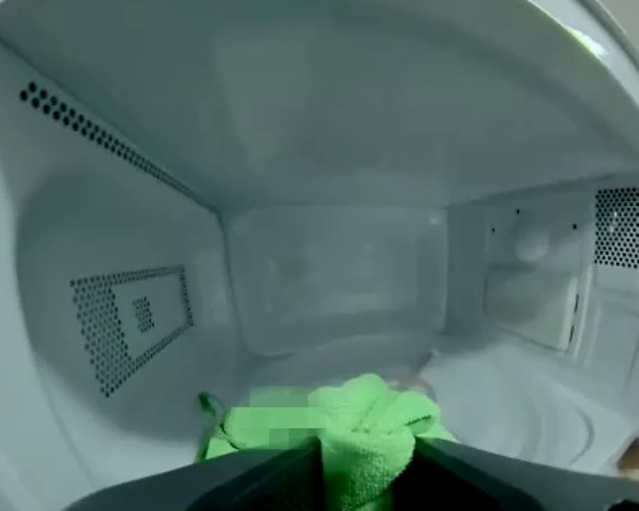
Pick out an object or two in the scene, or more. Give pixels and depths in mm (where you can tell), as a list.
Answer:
- cloth (362,442): 66 mm
- glass turntable plate (548,414)

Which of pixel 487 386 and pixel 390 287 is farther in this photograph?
pixel 390 287

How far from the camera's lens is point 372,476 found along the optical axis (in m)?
0.06

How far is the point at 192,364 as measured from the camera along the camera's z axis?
0.18 metres

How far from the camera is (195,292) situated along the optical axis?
0.21 metres

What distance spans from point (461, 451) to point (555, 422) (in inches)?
5.61

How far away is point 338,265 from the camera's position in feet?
0.97

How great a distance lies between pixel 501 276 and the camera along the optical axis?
210 millimetres

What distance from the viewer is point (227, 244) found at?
26.7 cm

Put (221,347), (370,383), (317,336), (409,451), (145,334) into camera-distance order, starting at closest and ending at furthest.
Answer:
1. (409,451)
2. (370,383)
3. (145,334)
4. (221,347)
5. (317,336)

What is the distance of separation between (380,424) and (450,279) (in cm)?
27.6

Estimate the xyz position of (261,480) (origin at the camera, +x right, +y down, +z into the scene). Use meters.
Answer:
(-0.017, 0.056, 0.046)

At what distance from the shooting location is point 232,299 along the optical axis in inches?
10.42

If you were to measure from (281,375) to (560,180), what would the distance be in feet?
1.02

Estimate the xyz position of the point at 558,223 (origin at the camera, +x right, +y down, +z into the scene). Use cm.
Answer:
(19.1, -3.8, 14.9)

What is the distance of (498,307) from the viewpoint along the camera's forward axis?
21.2cm

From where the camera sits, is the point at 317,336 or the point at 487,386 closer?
the point at 487,386

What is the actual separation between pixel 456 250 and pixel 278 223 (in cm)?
22.1
